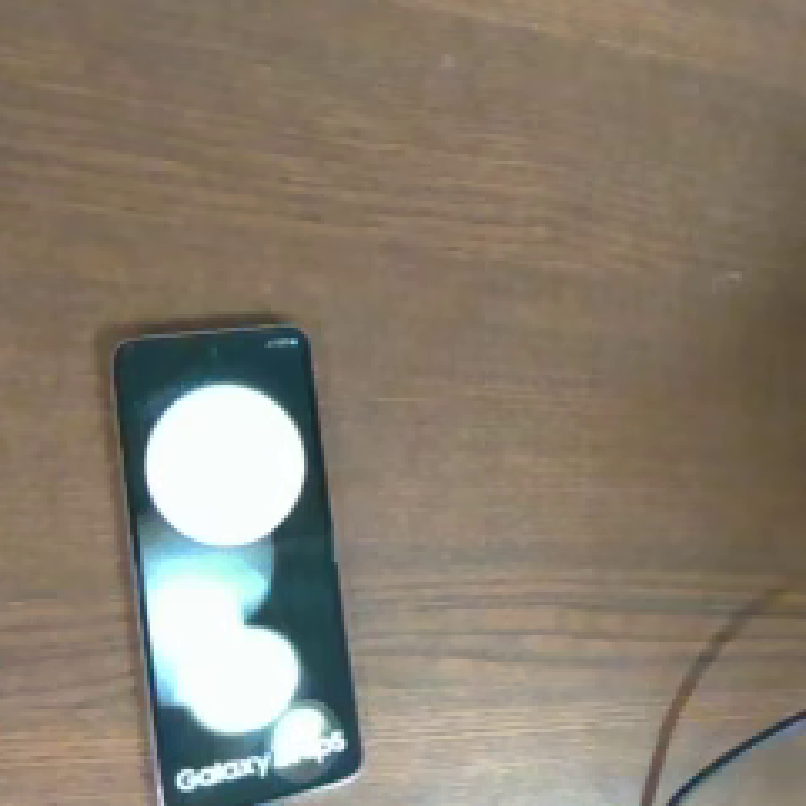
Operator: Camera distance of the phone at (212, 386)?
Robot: ~15.3 inches
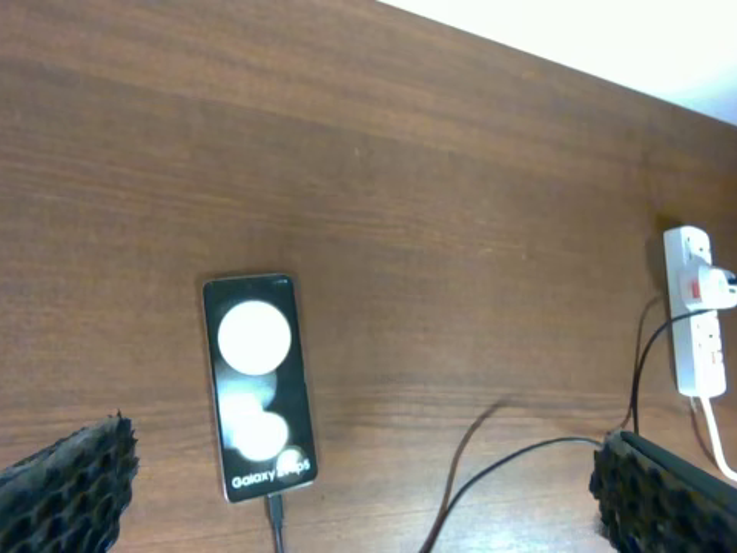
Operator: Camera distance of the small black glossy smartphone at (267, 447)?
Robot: ~14.9 inches
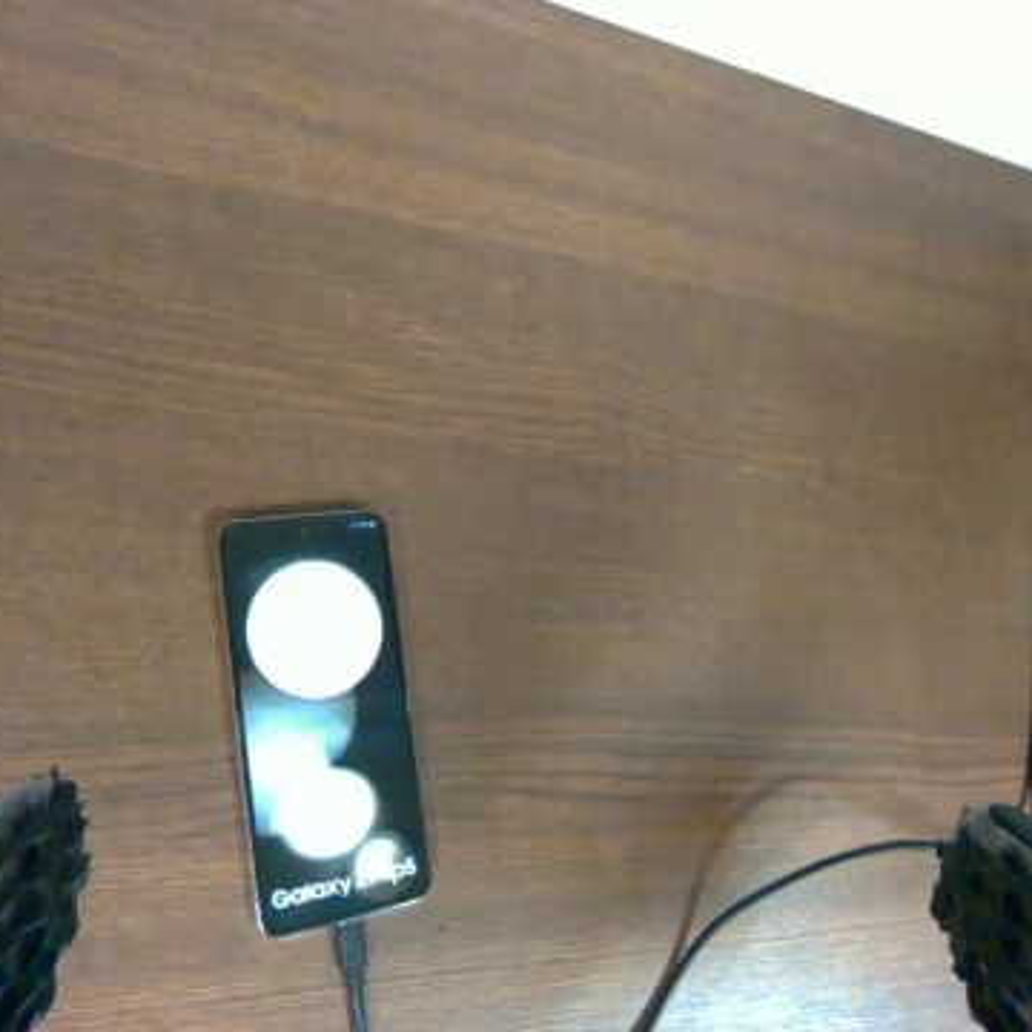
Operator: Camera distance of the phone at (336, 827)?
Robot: ~15.0 inches
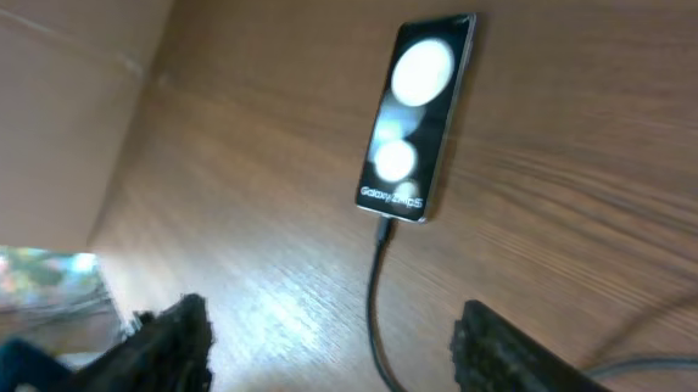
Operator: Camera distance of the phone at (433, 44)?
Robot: ~12.7 inches
